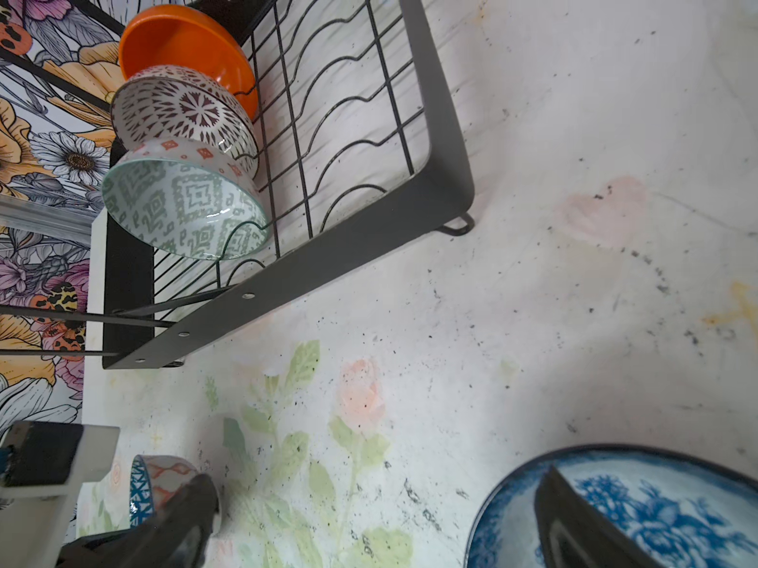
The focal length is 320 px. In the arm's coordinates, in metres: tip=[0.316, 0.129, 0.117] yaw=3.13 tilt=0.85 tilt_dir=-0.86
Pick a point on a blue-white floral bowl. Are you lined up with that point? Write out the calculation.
Blue-white floral bowl: pixel (709, 521)
Where the gripper would land if it went straight down: (486, 425)
Gap right in the picture ≈ 0.084 m
Gap up in the picture ≈ -0.020 m
Picture right, in the arm's axes = (cos(yaw), sin(yaw)) = (cos(3.13), sin(3.13)) = (-1.000, 0.012)
Picture up, in the arm's axes = (-sin(yaw), cos(yaw)) = (-0.012, -1.000)
Move = gap right * picture right + gap up * picture up = 0.084 * (-1.000, 0.012) + (-0.020) * (-0.012, -1.000) = (-0.084, 0.021) m
New position = tip + move = (0.316, 0.129) + (-0.084, 0.021) = (0.232, 0.150) m
Distance to move = sqrt((-0.084)^2 + 0.021^2) = 0.087 m
Lined up (within 0.02 m)? 0.087 >= 0.02, so no
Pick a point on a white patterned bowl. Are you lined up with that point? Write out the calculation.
White patterned bowl: pixel (178, 189)
Where the gripper would land if it went straight down: (486, 425)
Gap right in the picture ≈ -0.247 m
Gap up in the picture ≈ 0.174 m
Picture right, in the arm's axes = (cos(yaw), sin(yaw)) = (cos(3.13), sin(3.13)) = (-1.000, 0.012)
Picture up, in the arm's axes = (-sin(yaw), cos(yaw)) = (-0.012, -1.000)
Move = gap right * picture right + gap up * picture up = -0.247 * (-1.000, 0.012) + 0.174 * (-0.012, -1.000) = (0.245, -0.177) m
New position = tip + move = (0.316, 0.129) + (0.245, -0.177) = (0.561, -0.048) m
Distance to move = sqrt(0.245^2 + (-0.177)^2) = 0.302 m
Lined up (within 0.02 m)? 0.302 >= 0.02, so no
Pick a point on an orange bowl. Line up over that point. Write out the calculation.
Orange bowl: pixel (171, 34)
Where the gripper would land if it went straight down: (486, 425)
Gap right in the picture ≈ -0.225 m
Gap up in the picture ≈ 0.290 m
Picture right, in the arm's axes = (cos(yaw), sin(yaw)) = (cos(3.13), sin(3.13)) = (-1.000, 0.012)
Picture up, in the arm's axes = (-sin(yaw), cos(yaw)) = (-0.012, -1.000)
Move = gap right * picture right + gap up * picture up = -0.225 * (-1.000, 0.012) + 0.290 * (-0.012, -1.000) = (0.222, -0.293) m
New position = tip + move = (0.316, 0.129) + (0.222, -0.293) = (0.538, -0.164) m
Distance to move = sqrt(0.222^2 + (-0.293)^2) = 0.368 m
Lined up to begin with (within 0.02 m)? 0.368 >= 0.02, so no
